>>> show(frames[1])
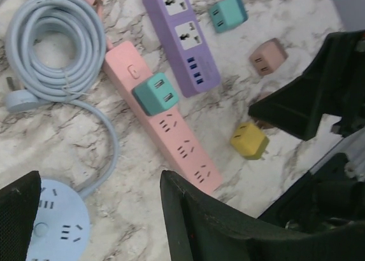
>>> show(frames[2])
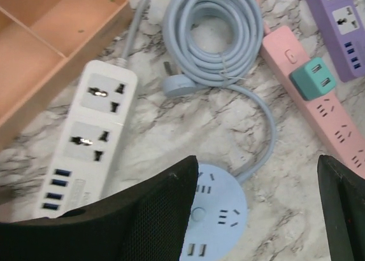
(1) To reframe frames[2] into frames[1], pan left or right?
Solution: Right.
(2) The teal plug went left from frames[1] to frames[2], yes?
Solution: No.
